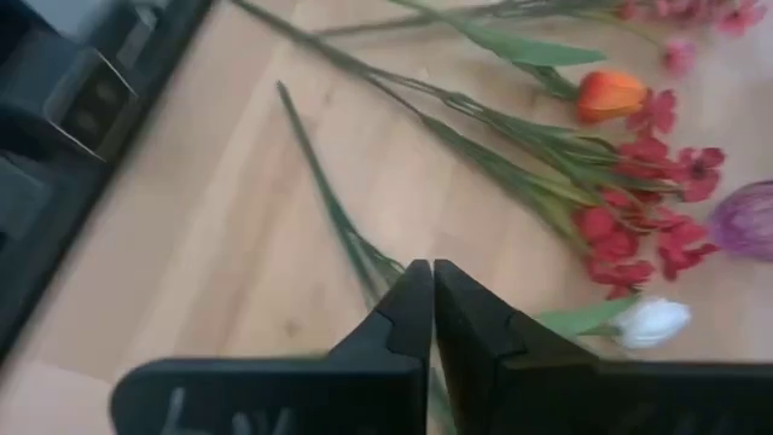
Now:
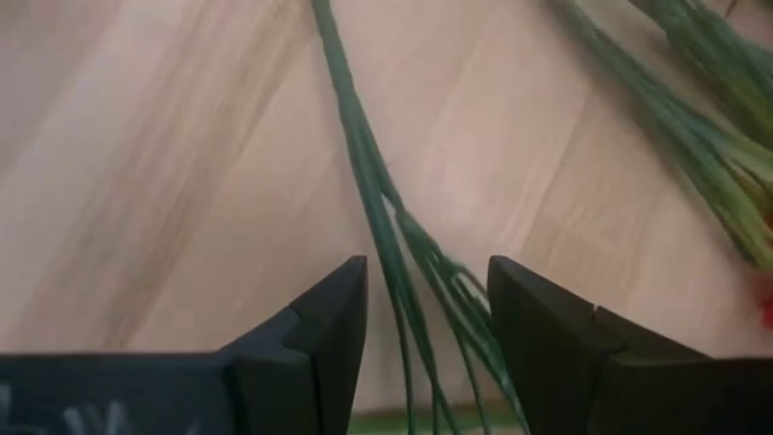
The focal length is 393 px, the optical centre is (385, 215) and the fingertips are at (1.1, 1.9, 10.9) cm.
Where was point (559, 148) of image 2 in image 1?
[443, 192]
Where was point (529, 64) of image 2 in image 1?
[419, 152]
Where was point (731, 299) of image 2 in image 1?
[565, 263]
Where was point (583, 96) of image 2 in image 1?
[452, 164]
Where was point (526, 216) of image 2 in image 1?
[429, 231]
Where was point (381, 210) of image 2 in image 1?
[349, 237]
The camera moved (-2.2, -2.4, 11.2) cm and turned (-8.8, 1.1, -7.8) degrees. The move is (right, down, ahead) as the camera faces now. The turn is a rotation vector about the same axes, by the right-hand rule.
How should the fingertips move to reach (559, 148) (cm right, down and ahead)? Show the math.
In image 1: (443, 192)
Lens distortion: small
With the camera's turn undone = (443, 192) rotated by (8.8, -1.1, 7.8) degrees = (443, 139)
Parallax in x = 443 − 559 = -116 px
Pixels from centre = 443 − 385 = 58 px
Depth = (focal length × move right − pixels from centre × move ahead) / parallax = (393 × (-2.2) − 58 × 11.2) / (-116) = (-864.6 − 649.6) / (-116) = -1514.2 / (-116) = 13.1 cm
Right of the camera = (x − centre x) × depth / focal length = (559 − 385) × 13.1 / 393 = 5.8 cm
Down from the camera = (y − centre y) × depth / focal length = (148 − 215) × 13.1 / 393 = -2.2 cm
Offset = (right, down, depth) − fingertips = (5.8, -2.2, 13.1) − (1.1, 1.9, 10.9) = (4.7, -4.1, 2.2) cm
Would the fingertips close on that exact spot? no
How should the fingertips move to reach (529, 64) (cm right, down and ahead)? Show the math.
In image 1: (419, 152)
Lens distortion: small
With the camera's turn undone = (419, 152) rotated by (8.8, -1.1, 7.8) degrees = (425, 93)
Parallax in x = 425 − 529 = -104 px
Pixels from centre = 425 − 385 = 40 px
Depth = (focal length × move right − pixels from centre × move ahead) / parallax = (393 × (-2.2) − 40 × 11.2) / (-104) = (-864.6 − 448) / (-104) = -1312.6 / (-104) = 12.6 cm
Right of the camera = (x − centre x) × depth / focal length = (529 − 385) × 12.6 / 393 = 4.6 cm
Down from the camera = (y − centre y) × depth / focal length = (64 − 215) × 12.6 / 393 = -4.8 cm
Offset = (right, down, depth) − fingertips = (4.6, -4.8, 12.6) − (1.1, 1.9, 10.9) = (3.5, -6.7, 1.7) cm
Would the fingertips close on that exact spot? no
